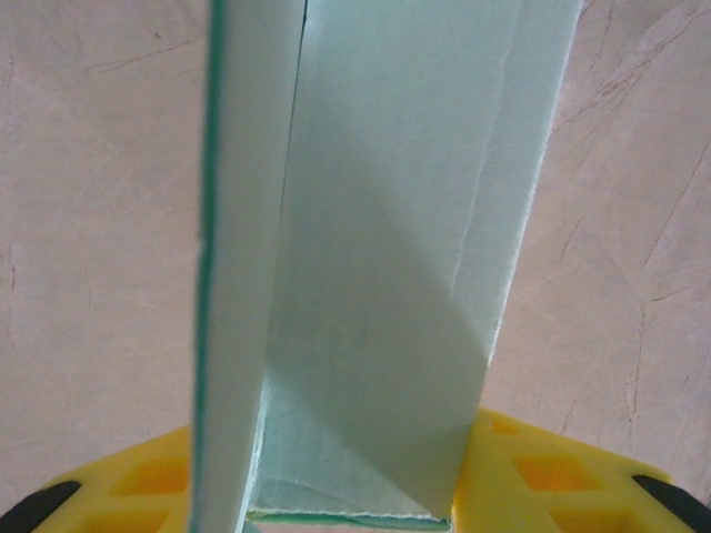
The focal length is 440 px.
Question: From where this photo was taken, how far away is the point at column 634, row 53 in cm?
Answer: 16.8 centimetres.

Question: What is the distance between the camera and the point at column 652, row 421 in cm?
Answer: 20.4 centimetres.

Question: Which is nearer in depth, the point at column 347, row 334 or the point at column 633, row 69?
Answer: The point at column 347, row 334.

